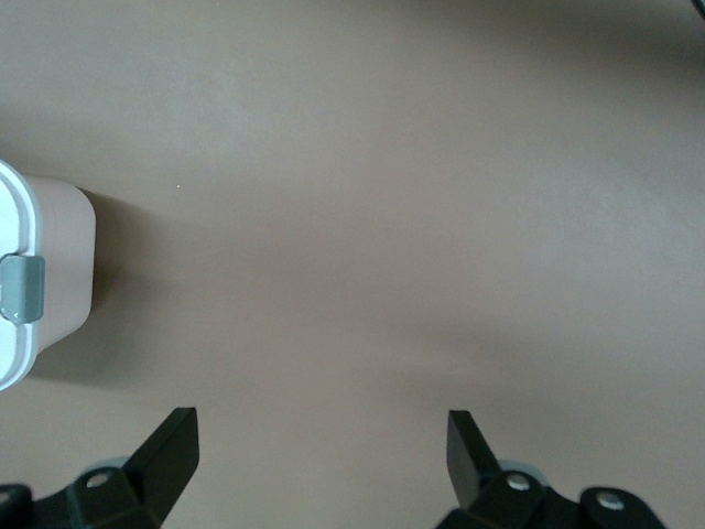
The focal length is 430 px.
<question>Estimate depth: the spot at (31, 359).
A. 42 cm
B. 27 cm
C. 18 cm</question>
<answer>A.</answer>
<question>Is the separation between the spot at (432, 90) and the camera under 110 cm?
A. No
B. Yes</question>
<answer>B.</answer>
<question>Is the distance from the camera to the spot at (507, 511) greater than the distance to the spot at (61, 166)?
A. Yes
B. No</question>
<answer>B.</answer>
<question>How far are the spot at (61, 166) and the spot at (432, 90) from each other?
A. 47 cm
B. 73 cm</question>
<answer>A.</answer>
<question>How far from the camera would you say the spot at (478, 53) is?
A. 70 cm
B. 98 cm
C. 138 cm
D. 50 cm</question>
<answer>D.</answer>
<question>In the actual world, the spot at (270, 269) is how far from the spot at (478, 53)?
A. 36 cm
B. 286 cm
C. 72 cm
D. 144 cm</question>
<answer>A.</answer>
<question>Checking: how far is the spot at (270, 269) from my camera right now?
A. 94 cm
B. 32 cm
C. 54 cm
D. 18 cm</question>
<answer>C.</answer>
